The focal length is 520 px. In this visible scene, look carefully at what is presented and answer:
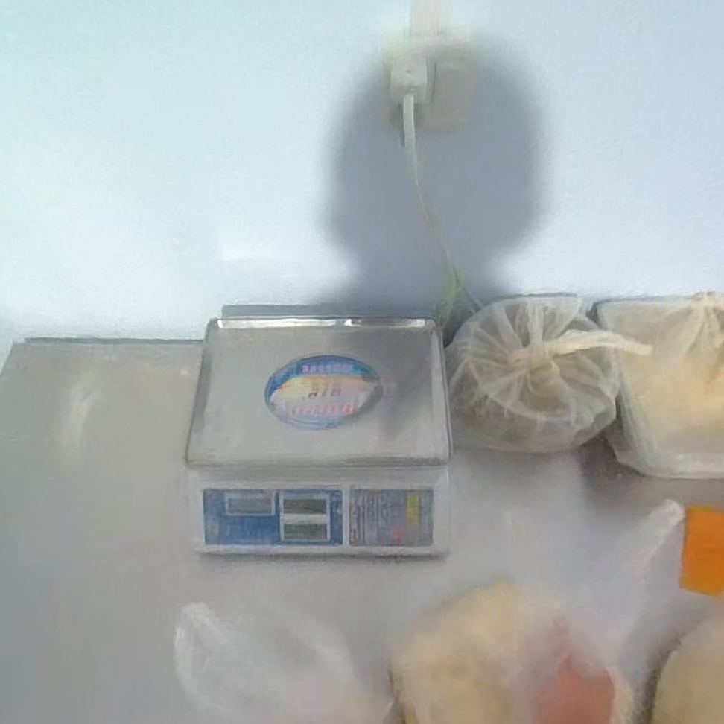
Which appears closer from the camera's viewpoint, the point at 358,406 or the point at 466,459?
the point at 358,406

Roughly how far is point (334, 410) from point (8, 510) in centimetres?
46.1

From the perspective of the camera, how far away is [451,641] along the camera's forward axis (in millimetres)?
536

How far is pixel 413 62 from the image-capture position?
46.0 cm

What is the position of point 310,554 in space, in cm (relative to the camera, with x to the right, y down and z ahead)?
(-6.5, 24.6, 66.9)

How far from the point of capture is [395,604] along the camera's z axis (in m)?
0.665

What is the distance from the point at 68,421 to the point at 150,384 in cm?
12.5

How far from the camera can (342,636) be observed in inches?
26.10

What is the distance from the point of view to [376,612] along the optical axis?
66.6cm

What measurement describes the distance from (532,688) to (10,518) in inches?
26.46

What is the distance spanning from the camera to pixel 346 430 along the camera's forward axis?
675mm

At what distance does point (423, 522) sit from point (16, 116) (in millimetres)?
729

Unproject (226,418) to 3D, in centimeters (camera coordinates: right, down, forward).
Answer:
(-17.3, 7.3, 67.1)

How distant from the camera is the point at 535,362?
69.3cm

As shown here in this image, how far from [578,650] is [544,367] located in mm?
342

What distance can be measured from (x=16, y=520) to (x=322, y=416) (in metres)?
0.437

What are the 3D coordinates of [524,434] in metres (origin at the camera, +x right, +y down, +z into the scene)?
(0.209, 0.093, 0.673)

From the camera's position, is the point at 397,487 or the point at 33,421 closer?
the point at 397,487

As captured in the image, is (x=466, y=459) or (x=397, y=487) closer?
(x=397, y=487)

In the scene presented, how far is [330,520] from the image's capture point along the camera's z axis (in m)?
0.656

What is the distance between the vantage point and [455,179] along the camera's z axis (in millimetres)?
694
